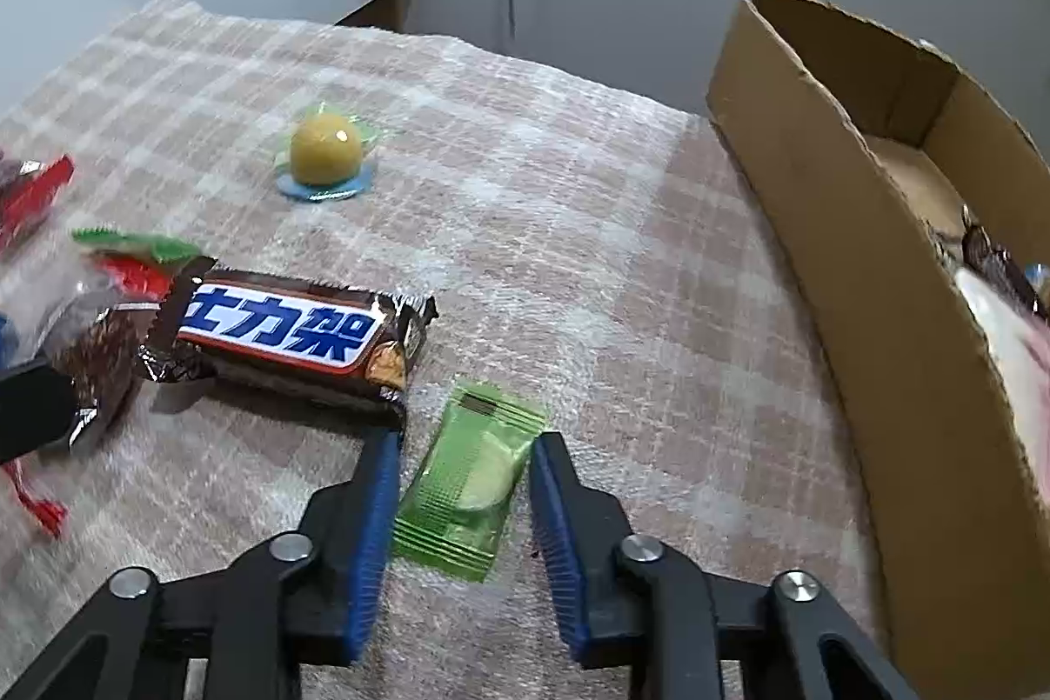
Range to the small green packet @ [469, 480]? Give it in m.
The small green packet @ [469, 480] sits about 0.117 metres away.

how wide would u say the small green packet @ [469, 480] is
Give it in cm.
2.3 centimetres

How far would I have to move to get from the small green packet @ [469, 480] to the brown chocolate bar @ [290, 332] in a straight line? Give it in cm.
Around 5.3 centimetres, point to point.

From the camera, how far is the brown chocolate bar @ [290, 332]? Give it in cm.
12.0 centimetres from the camera.

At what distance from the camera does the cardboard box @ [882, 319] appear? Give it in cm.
It's roughly 10.6 centimetres from the lens.

